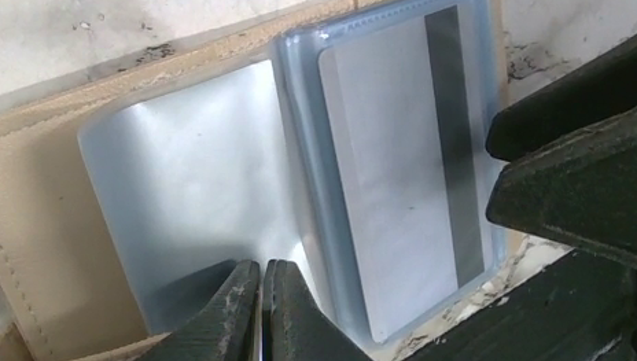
In this picture, how far from the camera is pixel column 537, row 129? Use centimetres. Number only. Answer: 17.1
Please tell me whether pixel column 596, row 109 or the wallet seen at column 18, row 232 is farther from the camera. Answer: pixel column 596, row 109
How far from pixel column 537, row 87 is the wallet seen at column 18, row 232? Use centimetres. Number only. Answer: 17.4
Give the depth of pixel column 146, row 122 relative to the camera. Use centimetres. Number only. Answer: 12.5
Please tell me whether pixel column 537, row 87 or pixel column 8, row 315 is farther from the camera. Answer: pixel column 537, row 87
From the camera, how far is pixel column 450, row 37? Use centimetres. Number only. Answer: 16.8
Distance between pixel column 341, row 148 and pixel column 596, row 109 please
Use centimetres. Number only. Answer: 7.3
How far does the camera sit from pixel column 341, row 148? Use centimetres. Number only. Answer: 15.1
